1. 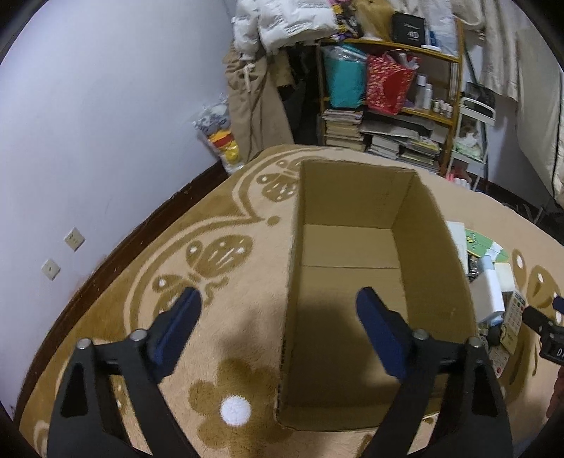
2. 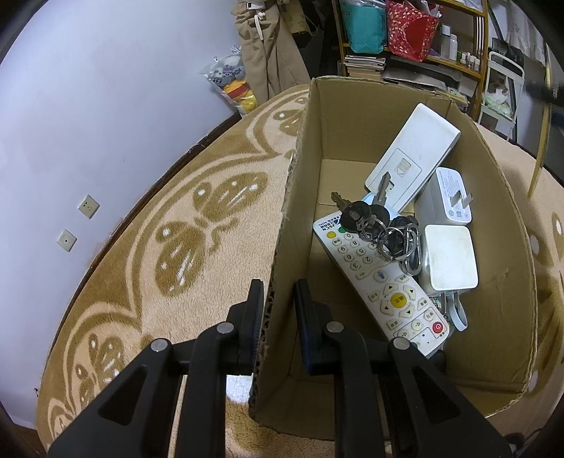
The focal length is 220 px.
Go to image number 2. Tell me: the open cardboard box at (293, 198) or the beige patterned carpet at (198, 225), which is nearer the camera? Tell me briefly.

The open cardboard box is the nearer one.

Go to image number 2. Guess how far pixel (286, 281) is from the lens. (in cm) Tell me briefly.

About 10.2 cm.

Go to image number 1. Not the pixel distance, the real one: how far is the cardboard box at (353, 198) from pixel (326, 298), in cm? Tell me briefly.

I get 12.7 cm.

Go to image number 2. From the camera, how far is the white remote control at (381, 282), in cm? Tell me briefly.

Its depth is about 13.8 cm.

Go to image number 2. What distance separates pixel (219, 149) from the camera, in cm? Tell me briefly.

35.3 cm or so.

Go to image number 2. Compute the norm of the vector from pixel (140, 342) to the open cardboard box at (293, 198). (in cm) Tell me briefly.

approx 23.7 cm

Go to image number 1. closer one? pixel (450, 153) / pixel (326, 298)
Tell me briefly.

Pixel (326, 298).

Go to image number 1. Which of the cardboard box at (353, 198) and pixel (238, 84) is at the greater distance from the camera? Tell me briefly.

The more distant is pixel (238, 84).

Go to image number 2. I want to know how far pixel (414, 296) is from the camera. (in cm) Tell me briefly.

It's 12.3 cm away.

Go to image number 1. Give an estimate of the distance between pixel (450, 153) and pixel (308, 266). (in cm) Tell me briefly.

I'd say 101.7 cm.

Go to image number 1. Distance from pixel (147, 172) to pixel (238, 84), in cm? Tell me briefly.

Just about 62.4 cm.

